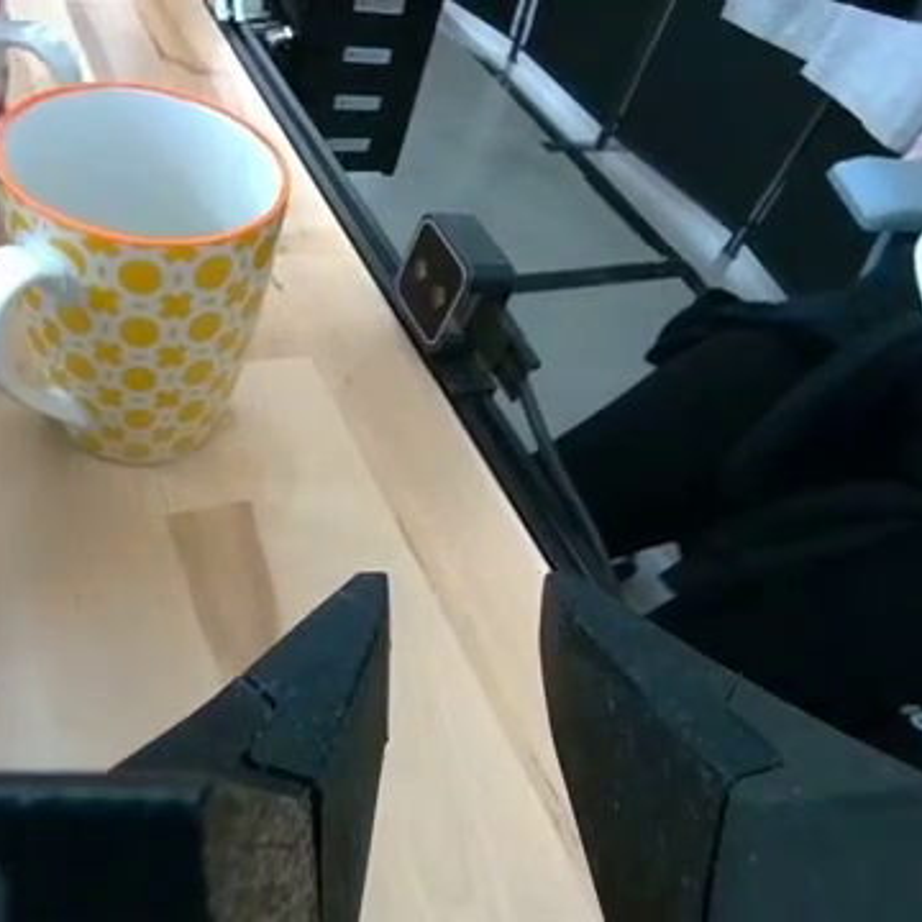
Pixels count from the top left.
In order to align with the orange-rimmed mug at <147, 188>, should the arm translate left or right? left
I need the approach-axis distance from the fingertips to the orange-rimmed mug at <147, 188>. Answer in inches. 7.8
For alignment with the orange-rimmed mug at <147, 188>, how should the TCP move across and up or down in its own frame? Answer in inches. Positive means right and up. -3.8, 1.9
